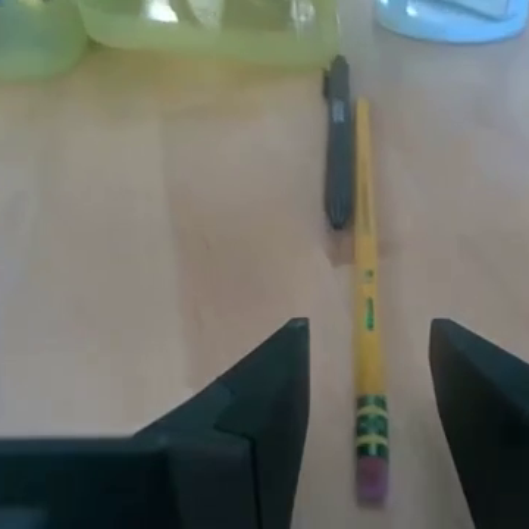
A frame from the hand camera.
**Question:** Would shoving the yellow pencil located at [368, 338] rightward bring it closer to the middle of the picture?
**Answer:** No.

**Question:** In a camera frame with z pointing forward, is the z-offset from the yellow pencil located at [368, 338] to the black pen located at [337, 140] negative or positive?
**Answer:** Positive.

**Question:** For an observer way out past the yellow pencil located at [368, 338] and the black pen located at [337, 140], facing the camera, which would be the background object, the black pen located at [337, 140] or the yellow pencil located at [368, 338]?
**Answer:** The yellow pencil.

